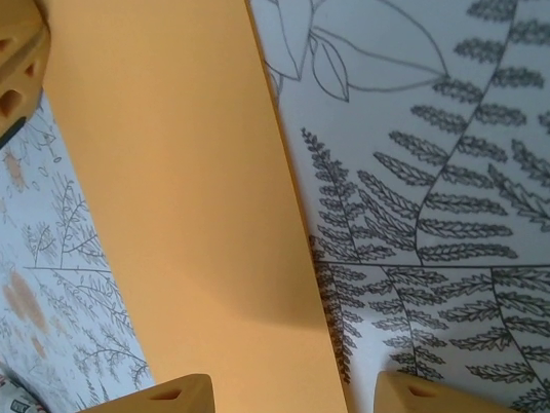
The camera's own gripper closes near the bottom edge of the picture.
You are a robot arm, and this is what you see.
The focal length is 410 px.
Tell me the along-axis distance from the gripper's tips to the paper near (155,84). Tell me briefly.
The paper near (155,84): 4.0 cm.
Left or right of the claw is the paper near (155,84)? Tell me briefly.
From what I can see, left.
What is the up/down distance the TCP must travel in the tool frame to align with the paper near (155,84)? Tell me briefly.
That's 6.4 cm up, gripper frame.
